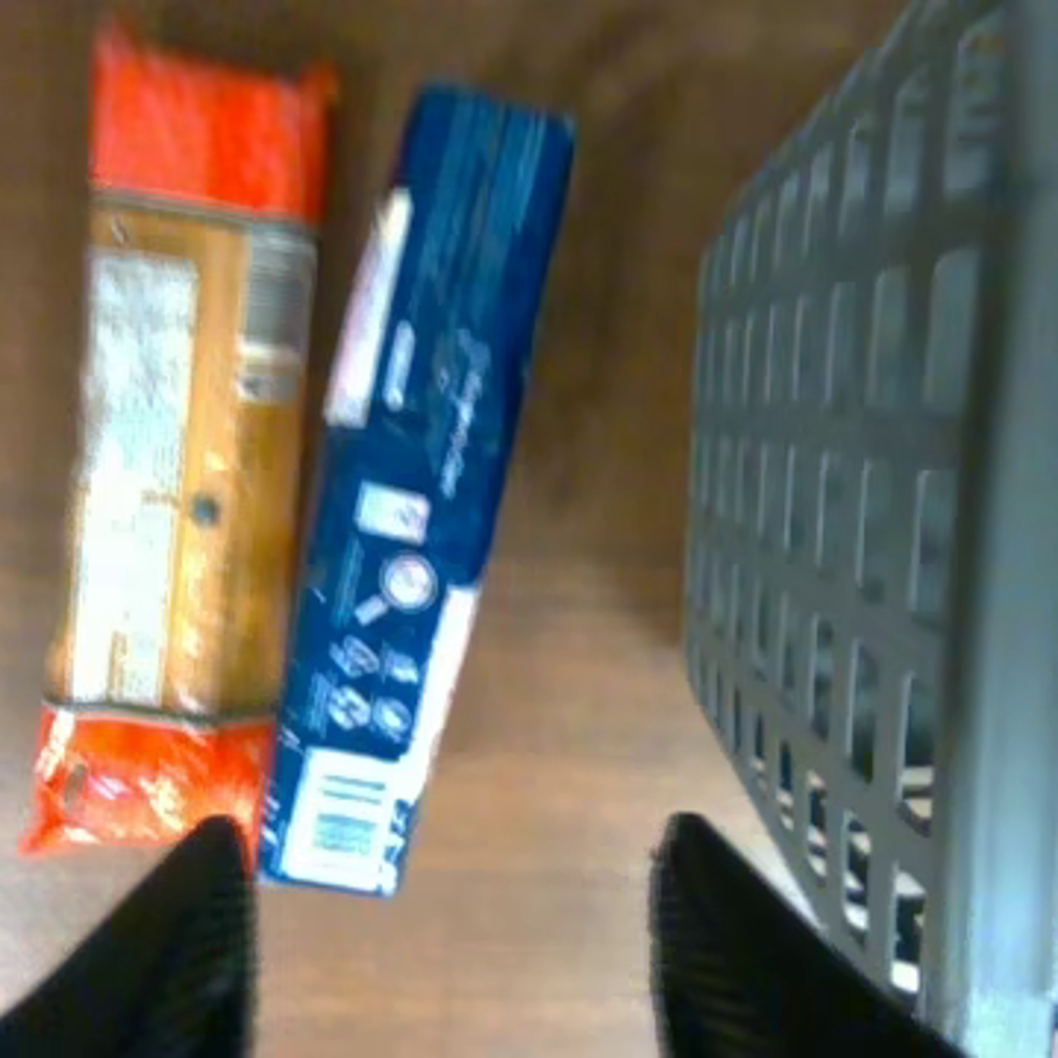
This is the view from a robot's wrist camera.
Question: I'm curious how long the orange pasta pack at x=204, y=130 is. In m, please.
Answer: ~0.276 m.

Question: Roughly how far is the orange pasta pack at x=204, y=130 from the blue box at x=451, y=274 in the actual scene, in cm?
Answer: ~10.2 cm.

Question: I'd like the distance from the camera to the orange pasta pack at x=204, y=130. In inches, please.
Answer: ~12.7 in.

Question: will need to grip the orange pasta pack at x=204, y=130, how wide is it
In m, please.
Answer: ~0.077 m.

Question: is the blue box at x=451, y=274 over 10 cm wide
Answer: No.

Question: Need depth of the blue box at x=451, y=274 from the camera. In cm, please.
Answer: ~30.4 cm.

